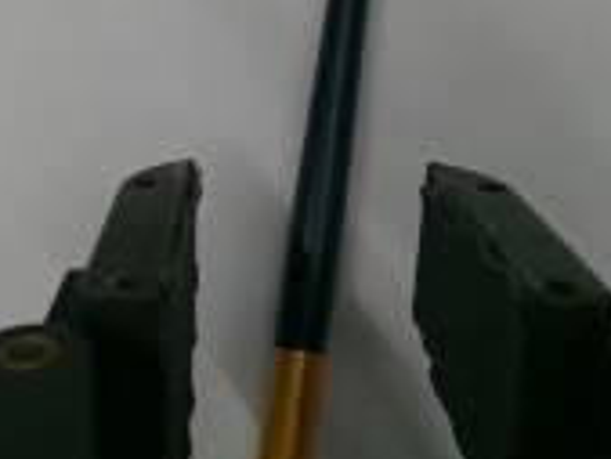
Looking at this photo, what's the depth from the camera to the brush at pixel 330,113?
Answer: Approximately 12.5 cm.
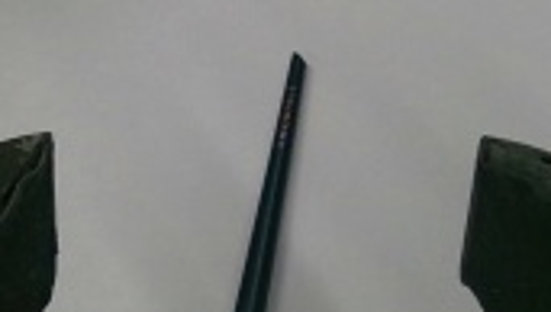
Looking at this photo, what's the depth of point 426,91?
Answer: Approximately 22.0 cm.
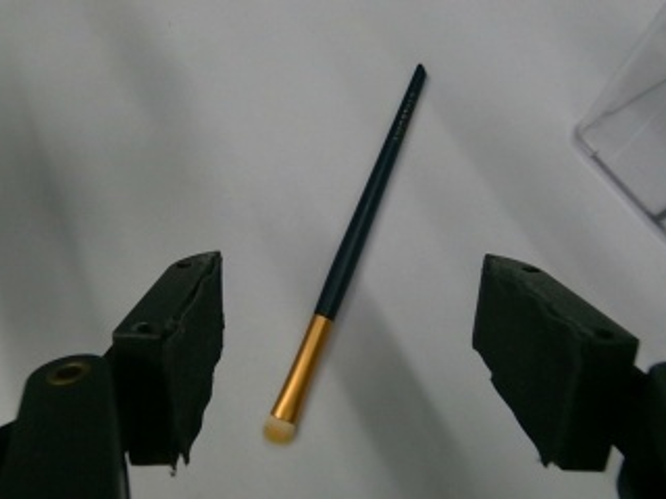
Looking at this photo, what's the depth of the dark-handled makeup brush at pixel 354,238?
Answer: Approximately 16.6 cm.
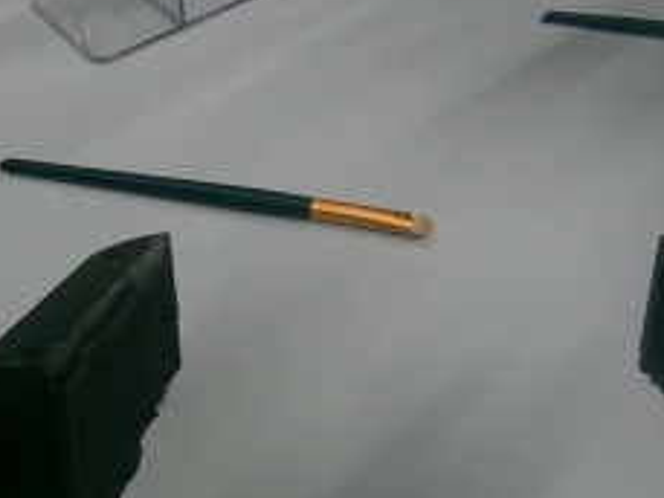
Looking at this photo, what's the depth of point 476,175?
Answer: Approximately 24.3 cm.
